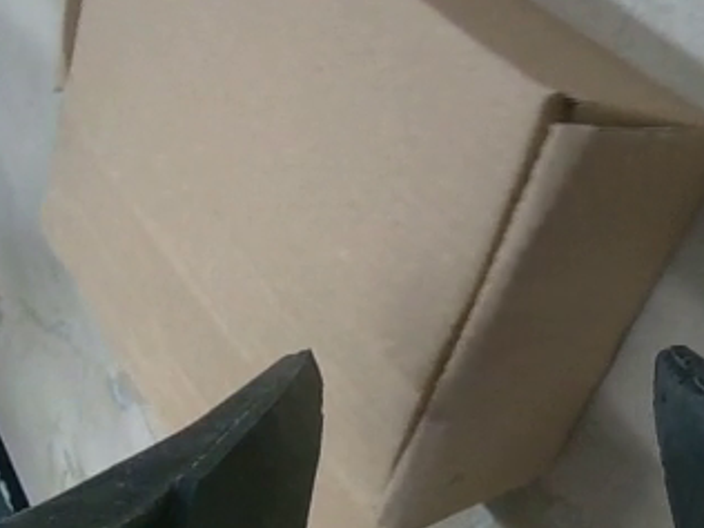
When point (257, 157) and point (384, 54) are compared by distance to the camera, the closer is point (384, 54).
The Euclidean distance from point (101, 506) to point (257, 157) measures 0.116 m.
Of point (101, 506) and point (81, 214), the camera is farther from point (81, 214).
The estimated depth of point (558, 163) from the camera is 0.130 m.
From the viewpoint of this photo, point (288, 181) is 0.184 m away.
